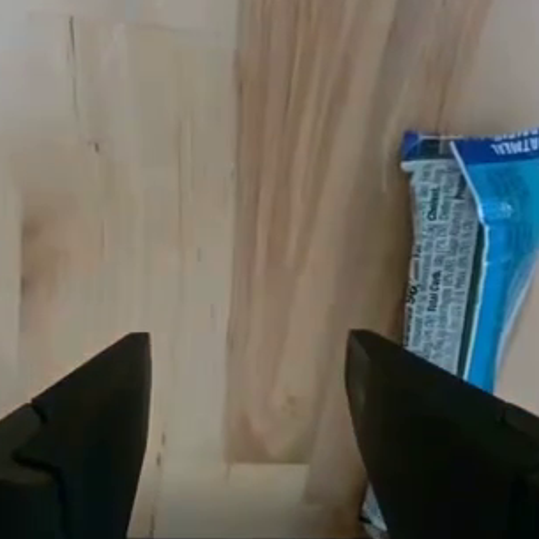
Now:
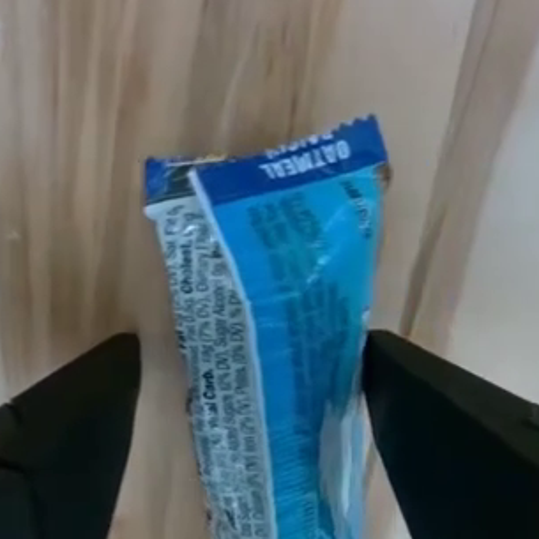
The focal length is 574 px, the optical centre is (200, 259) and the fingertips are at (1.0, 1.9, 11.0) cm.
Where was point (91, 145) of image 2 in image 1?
[307, 129]
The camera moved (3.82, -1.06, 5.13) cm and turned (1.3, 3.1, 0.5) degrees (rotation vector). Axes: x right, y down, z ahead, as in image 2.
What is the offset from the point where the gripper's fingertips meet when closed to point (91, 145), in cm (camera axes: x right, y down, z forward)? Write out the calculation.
In image 1: (307, 129)
Lens distortion: small
With the camera's turn undone = (307, 129) rotated by (-1.3, -3.1, -0.5) degrees = (274, 143)
Parallax in x = 274 - 91 = 183 px
Pixels from centre = 274 - 200 = 74 px
Depth = (focal length * move right - pixels from centre * move ahead) / parallax = (574 * 3.82 - 74 * 5.13) / 183 = (2192.68 - 379.62) / 183 = 1813.06 / 183 = 9.9 cm
Right of the camera = (x - centre x) * depth / focal length = (91 - 200) * 9.9 / 574 = -1.9 cm
Down from the camera = (y - centre y) * depth / focal length = (145 - 259) * 9.9 / 574 = -2.0 cm
Offset = (right, down, depth) - fingertips = (-1.9, -2.0, 9.9) - (1.0, 1.9, 11.0) = (-2.9, -3.9, -1.1) cm
Between the fingers? no
